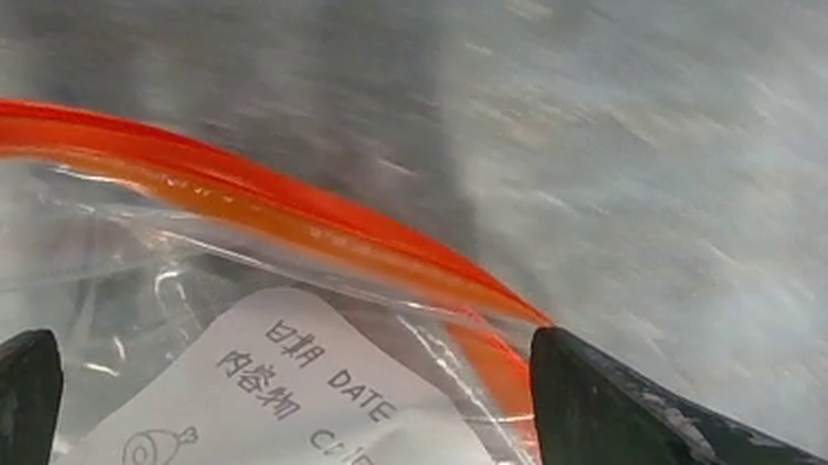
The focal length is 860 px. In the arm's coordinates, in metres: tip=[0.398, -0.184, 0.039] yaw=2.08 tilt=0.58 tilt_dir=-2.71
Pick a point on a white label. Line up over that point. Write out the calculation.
White label: at (282, 450)
Spot straight below the gripper: (287, 320)
Gap right in the picture ~ -0.001 m
Gap up in the picture ~ -0.025 m
Picture right, in the arm's axes = (cos(yaw), sin(yaw)) = (cos(2.08), sin(2.08)) = (-0.487, 0.873)
Picture up, in the arm's axes = (-sin(yaw), cos(yaw)) = (-0.873, -0.487)
Move = gap right * picture right + gap up * picture up = -0.001 * (-0.487, 0.873) + (-0.025) * (-0.873, -0.487) = (0.022, 0.011) m
Target = tip + move = (0.398, -0.184) + (0.022, 0.011) = (0.420, -0.173) m
Length of the move = sqrt(0.022**2 + 0.011**2) = 0.025 m
Already lined up (within 0.02 m)? 0.025 >= 0.02, so no
